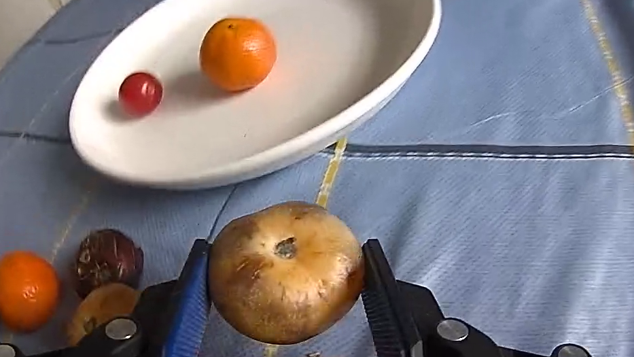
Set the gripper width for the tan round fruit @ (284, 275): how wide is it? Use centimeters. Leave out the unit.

4.4

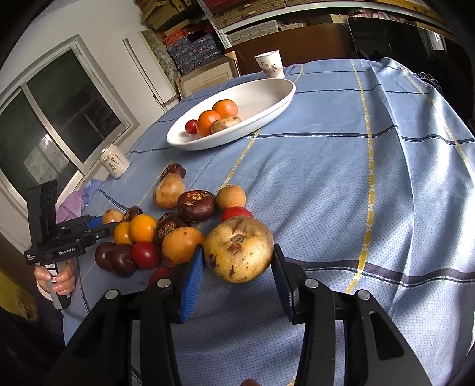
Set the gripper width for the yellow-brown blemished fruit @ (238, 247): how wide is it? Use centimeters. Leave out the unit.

4.4

